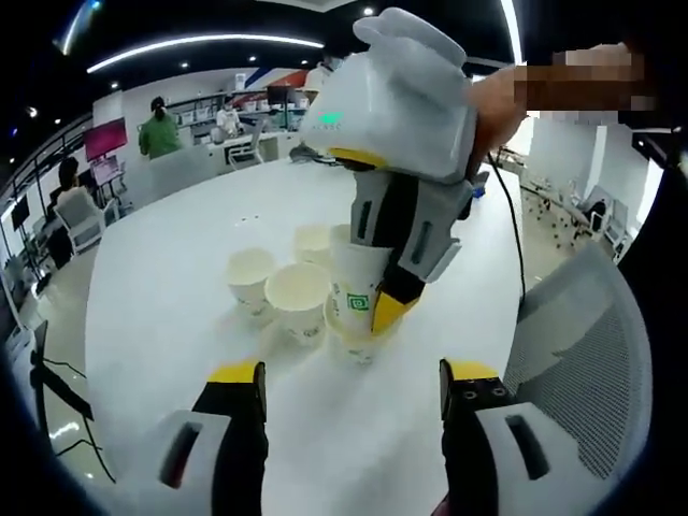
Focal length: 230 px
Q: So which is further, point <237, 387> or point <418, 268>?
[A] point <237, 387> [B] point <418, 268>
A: B
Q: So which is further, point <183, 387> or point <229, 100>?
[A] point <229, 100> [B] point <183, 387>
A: A
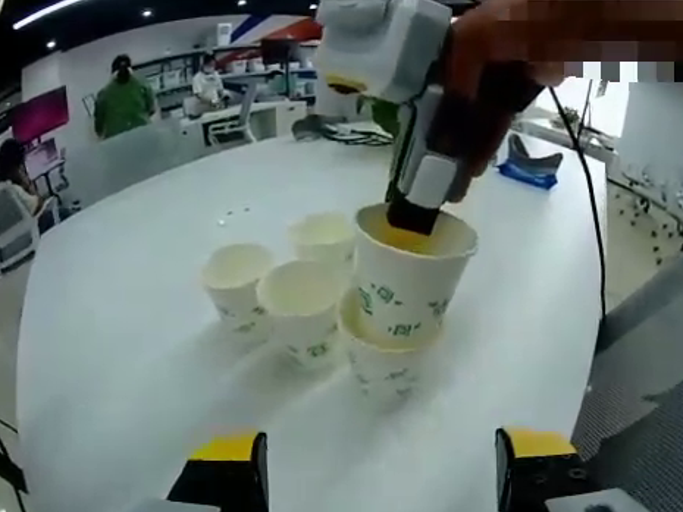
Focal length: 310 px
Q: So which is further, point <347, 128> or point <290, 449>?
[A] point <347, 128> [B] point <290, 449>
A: A
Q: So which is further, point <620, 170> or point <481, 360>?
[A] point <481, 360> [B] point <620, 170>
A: B
